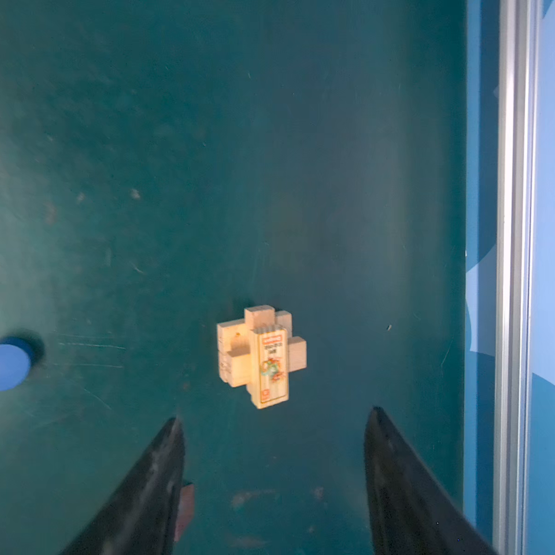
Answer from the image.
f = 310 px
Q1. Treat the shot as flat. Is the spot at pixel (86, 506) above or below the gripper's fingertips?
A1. below

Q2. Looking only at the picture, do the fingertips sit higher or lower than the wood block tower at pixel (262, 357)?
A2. lower

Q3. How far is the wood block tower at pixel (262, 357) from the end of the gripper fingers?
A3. ~6.5in

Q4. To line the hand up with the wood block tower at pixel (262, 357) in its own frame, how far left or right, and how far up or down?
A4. 0.2in to the right, then 3.9in down

